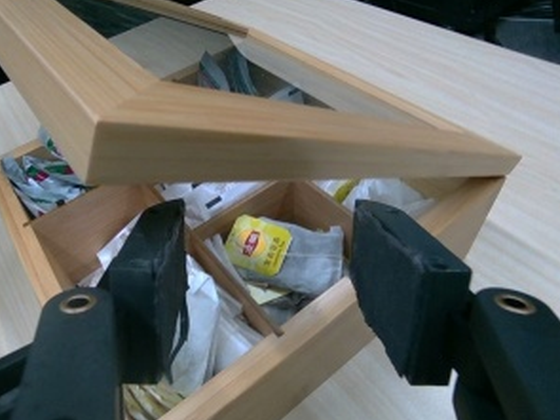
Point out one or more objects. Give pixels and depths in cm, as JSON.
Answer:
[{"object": "yellow-labelled tea bag", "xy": [259, 248], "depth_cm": 21.9}]

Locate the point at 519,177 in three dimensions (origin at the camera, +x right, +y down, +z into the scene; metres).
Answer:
(0.181, -0.025, 0.336)

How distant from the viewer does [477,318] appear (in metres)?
0.067

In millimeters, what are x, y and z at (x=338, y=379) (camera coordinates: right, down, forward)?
(32, 94, 236)

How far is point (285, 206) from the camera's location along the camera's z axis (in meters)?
0.249

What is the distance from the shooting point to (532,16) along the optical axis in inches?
71.03

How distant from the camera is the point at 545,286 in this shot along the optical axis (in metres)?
0.273

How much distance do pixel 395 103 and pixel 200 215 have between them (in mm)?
142

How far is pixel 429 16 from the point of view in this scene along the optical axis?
1.701 metres

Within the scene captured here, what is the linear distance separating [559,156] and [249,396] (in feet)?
1.041

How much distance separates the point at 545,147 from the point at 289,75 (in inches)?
8.63

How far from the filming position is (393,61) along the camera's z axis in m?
0.458

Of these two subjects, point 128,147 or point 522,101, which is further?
point 522,101

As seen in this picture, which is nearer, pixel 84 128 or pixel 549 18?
pixel 84 128

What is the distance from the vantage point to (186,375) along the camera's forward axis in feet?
0.590

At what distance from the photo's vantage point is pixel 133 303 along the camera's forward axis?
2.66 inches

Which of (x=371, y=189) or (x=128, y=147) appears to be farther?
(x=371, y=189)

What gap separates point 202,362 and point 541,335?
0.148 m
